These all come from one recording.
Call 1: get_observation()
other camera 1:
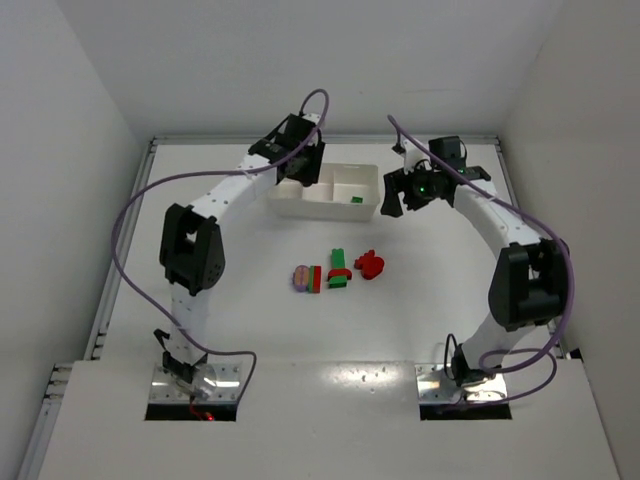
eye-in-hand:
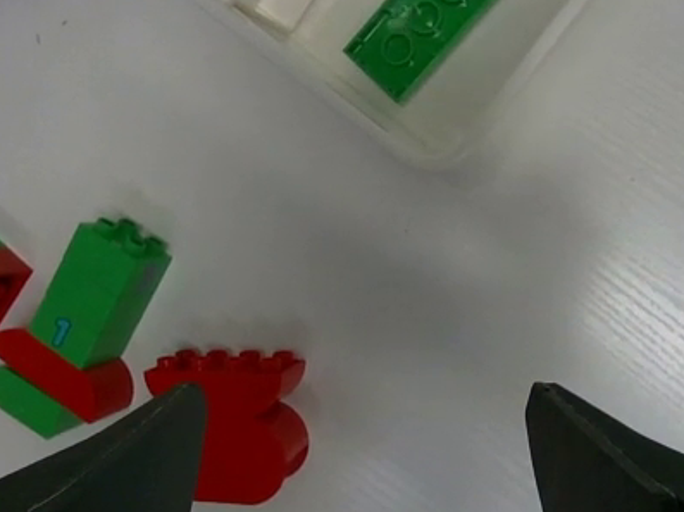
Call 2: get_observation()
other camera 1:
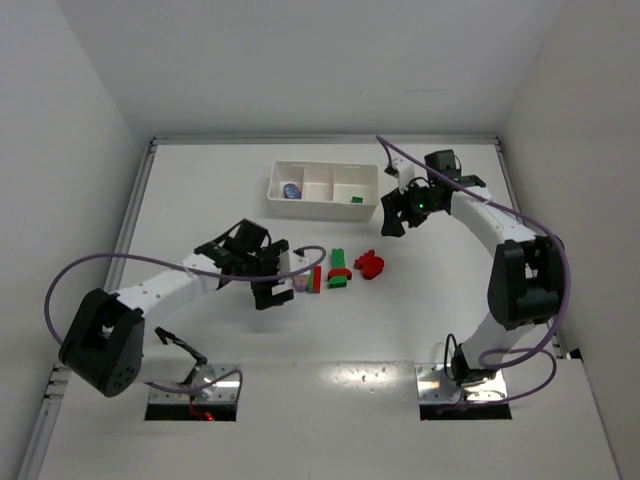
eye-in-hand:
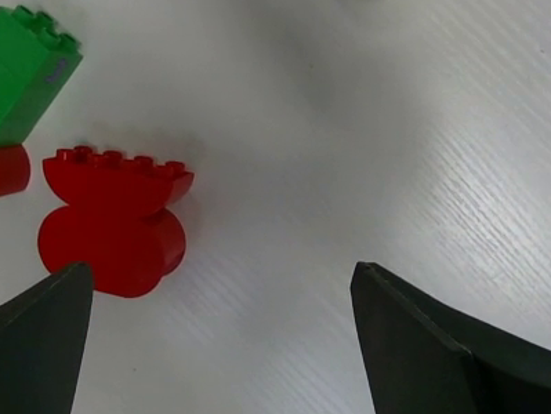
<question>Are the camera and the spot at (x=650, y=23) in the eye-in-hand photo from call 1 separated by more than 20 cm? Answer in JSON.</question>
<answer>{"result": true}</answer>
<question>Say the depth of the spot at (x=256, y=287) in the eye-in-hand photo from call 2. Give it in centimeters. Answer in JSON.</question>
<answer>{"result_cm": 26.5}</answer>
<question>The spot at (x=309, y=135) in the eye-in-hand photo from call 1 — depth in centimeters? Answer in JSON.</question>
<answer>{"result_cm": 30.0}</answer>
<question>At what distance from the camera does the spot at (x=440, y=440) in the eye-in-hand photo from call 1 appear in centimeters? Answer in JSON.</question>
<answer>{"result_cm": 29.0}</answer>
